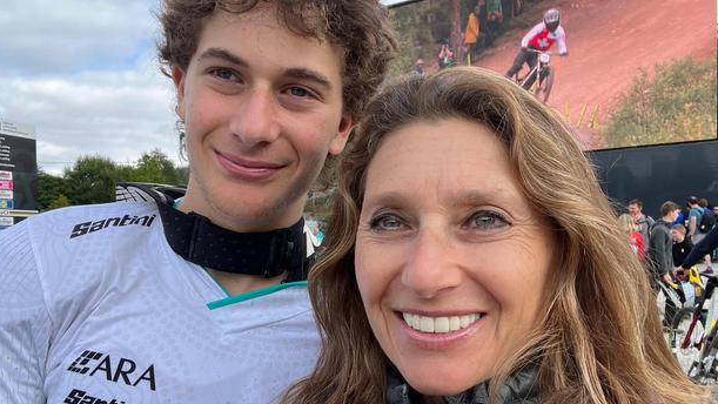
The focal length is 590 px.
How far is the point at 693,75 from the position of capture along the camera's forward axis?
56.6ft

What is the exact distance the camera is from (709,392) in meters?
1.39

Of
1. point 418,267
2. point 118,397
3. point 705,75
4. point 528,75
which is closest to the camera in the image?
point 418,267

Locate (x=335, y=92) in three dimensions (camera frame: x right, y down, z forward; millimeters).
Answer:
(-77, -360, 1926)

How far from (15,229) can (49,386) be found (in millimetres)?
509

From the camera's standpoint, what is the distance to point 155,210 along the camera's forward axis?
1.94 meters

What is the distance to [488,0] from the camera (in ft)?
78.0

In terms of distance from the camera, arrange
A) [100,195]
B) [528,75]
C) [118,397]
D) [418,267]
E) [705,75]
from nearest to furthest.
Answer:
[418,267] → [118,397] → [705,75] → [528,75] → [100,195]

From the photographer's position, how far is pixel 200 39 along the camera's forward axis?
1907mm

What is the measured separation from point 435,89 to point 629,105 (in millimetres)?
20116

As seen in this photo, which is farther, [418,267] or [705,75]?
[705,75]

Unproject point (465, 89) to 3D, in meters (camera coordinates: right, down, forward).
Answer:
(0.26, -0.27, 1.43)

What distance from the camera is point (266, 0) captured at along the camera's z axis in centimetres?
179

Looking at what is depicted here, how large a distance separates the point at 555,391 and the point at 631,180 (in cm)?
1581

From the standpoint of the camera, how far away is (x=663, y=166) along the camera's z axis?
14857mm

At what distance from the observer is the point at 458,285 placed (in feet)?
4.18

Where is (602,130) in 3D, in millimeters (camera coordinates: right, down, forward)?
(8356, -2441, 20316)

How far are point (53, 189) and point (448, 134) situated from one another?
62.9 m

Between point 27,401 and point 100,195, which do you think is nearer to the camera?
point 27,401

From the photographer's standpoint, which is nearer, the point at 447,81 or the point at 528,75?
the point at 447,81

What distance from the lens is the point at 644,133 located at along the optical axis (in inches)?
743

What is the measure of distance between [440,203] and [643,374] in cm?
59

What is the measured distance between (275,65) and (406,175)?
64 centimetres
